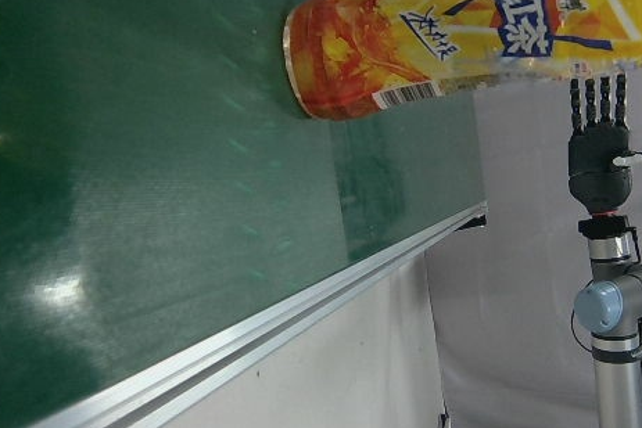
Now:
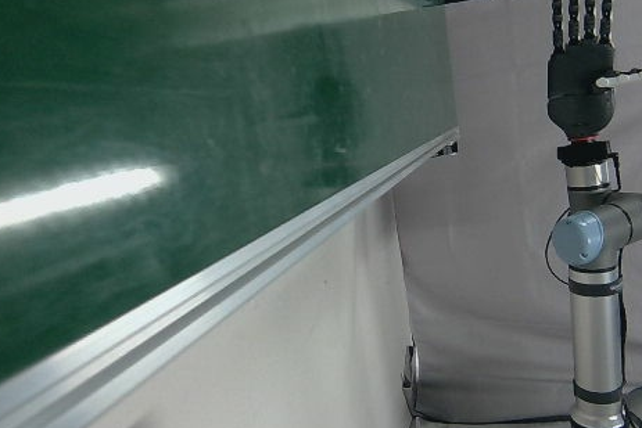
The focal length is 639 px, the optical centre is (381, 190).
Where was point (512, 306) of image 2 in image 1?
[541, 376]
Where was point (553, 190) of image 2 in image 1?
[577, 262]
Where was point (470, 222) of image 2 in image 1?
[500, 292]
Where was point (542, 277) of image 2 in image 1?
[569, 346]
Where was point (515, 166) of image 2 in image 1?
[542, 239]
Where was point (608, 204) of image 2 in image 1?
[628, 275]
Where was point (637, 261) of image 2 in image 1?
out of view
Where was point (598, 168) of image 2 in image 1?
[618, 241]
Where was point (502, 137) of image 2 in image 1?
[529, 211]
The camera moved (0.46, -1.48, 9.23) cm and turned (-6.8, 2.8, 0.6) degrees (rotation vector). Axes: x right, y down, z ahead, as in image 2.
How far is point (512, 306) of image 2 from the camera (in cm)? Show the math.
Same point in image 1: (541, 376)
Lens distortion: small
Without the rotation = (541, 376) rotated by (6.8, -2.8, -0.6) degrees = (506, 293)
Shift in y = 293 - 306 = -13 px
Pixels from centre = 293 - 190 = 103 px
Depth = (focal length × move down - pixels from centre × move ahead) / shift = (639 × (-1.48) - 103 × 9.23) / (-13) = (-945.72 - 950.69) / (-13) = -1896.41 / (-13) = 145.9 cm
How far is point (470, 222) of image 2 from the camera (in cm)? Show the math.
Same point in image 1: (500, 292)
Lens distortion: small
Without the rotation = (500, 292) rotated by (6.8, -2.8, -0.6) degrees = (467, 214)
Shift in y = 214 - 222 = -8 px, too small to triangulate
Depth ≈ 146.8 cm
